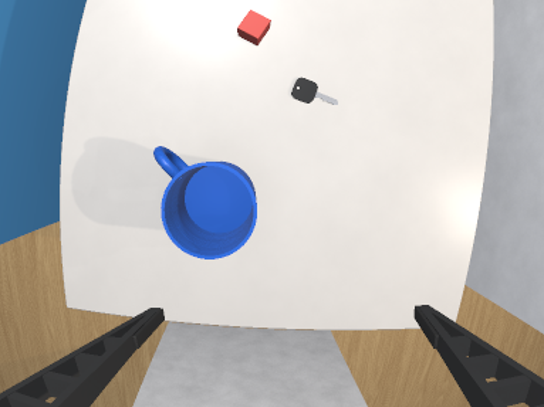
Q1. Please tell me the depth of the key at column 308, row 92 as seen from the camera. (Unit: cm)
A1. 35.7

Q2. Please tell me the depth of the mug at column 206, row 206 as seen from the camera. (Unit: cm)
A2. 36.0

Q3. Please tell me the depth of the cube at column 253, row 27 as seen from the camera. (Unit: cm)
A3. 31.2

Q4. Please tell me the depth of the spot at column 173, row 44 as seen from the camera. (Unit: cm)
A4. 32.3

Q5. Please tell me the depth of the spot at column 432, row 200 as seen from the camera. (Unit: cm)
A5. 41.0

Q6. Please tell me the depth of the spot at column 361, row 168 as seen from the camera. (Unit: cm)
A6. 38.7

